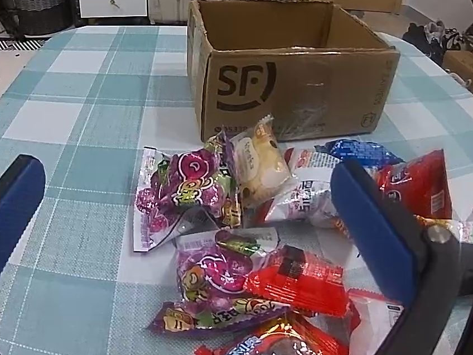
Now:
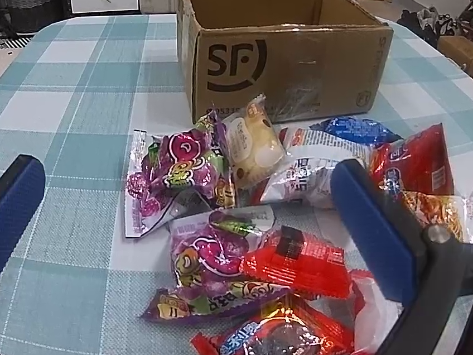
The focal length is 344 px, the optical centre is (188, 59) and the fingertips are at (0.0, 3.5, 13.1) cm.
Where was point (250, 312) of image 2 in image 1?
[252, 327]
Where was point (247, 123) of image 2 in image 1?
[255, 143]
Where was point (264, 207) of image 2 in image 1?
[269, 229]
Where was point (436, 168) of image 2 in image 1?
[435, 192]
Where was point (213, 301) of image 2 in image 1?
[217, 316]
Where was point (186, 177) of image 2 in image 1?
[195, 197]
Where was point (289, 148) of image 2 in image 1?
[295, 169]
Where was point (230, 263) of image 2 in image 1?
[235, 281]
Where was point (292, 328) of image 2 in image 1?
[290, 342]
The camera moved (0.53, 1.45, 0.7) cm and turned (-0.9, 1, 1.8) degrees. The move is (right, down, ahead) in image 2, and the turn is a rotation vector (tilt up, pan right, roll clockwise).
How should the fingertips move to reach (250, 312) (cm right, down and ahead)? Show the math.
Match in image 1: (252, 327)
Lens distortion: too large to triangulate
Depth by eye ≈ 17.1 cm
Right of the camera ≈ 4.0 cm
Down from the camera ≈ 16.0 cm
From the fingertips = (right, down, depth) - fingertips = (4.0, 16.0, 17.1) - (0.0, 3.5, 13.1) = (4.0, 12.5, 4.0) cm
If I closed now, would that point be between the fingertips? no
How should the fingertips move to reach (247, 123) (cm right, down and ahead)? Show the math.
Match in image 1: (255, 143)
Lens distortion: too large to triangulate
Depth by eye ≈ 32.8 cm
Right of the camera ≈ 5.8 cm
Down from the camera ≈ 6.2 cm
From the fingertips = (right, down, depth) - fingertips = (5.8, 6.2, 32.8) - (0.0, 3.5, 13.1) = (5.8, 2.7, 19.7) cm
If I closed now, would that point be between the fingertips? no
